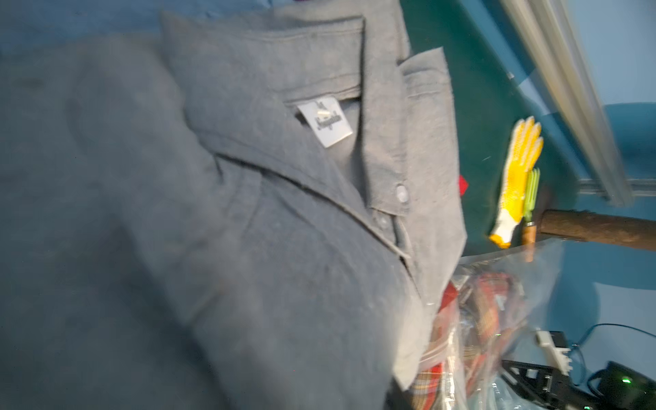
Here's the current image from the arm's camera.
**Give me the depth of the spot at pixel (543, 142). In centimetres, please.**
I'd say 46.4 centimeters.

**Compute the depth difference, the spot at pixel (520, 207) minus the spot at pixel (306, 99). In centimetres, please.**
33.2 centimeters behind.

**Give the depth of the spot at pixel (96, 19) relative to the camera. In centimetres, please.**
The spot at pixel (96, 19) sits about 12.8 centimeters away.

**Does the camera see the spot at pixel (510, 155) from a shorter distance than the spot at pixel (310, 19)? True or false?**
False

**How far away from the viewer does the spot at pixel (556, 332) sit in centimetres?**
Depth: 47.9 centimeters.

